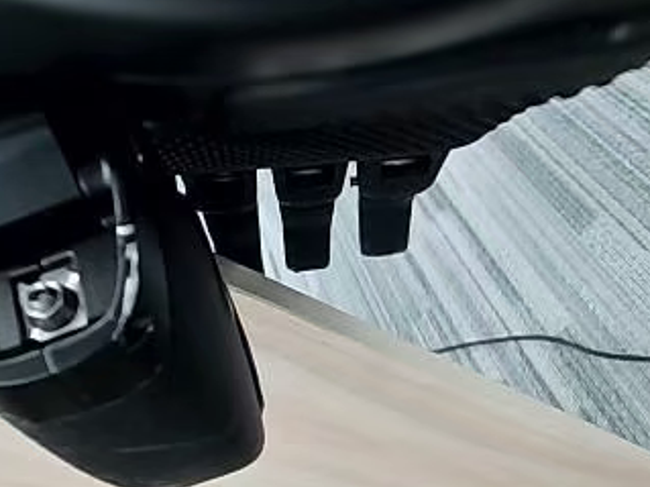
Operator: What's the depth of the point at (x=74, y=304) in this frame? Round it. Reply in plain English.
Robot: The z-distance from the camera to the point at (x=74, y=304) is 6 centimeters.
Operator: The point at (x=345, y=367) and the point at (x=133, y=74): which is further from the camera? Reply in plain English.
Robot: Of the point at (x=345, y=367) and the point at (x=133, y=74), the more distant from the viewpoint is the point at (x=345, y=367).
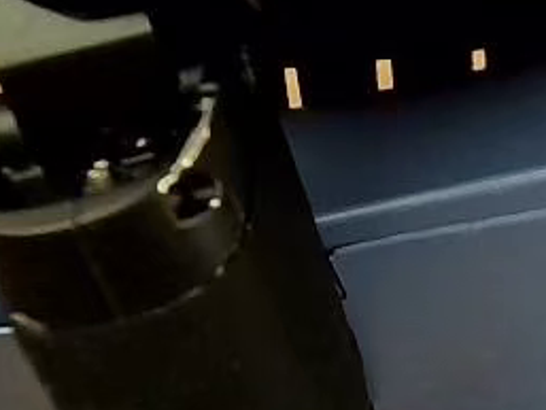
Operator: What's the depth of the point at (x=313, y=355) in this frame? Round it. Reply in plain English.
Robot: The z-distance from the camera to the point at (x=313, y=355) is 7 centimeters.
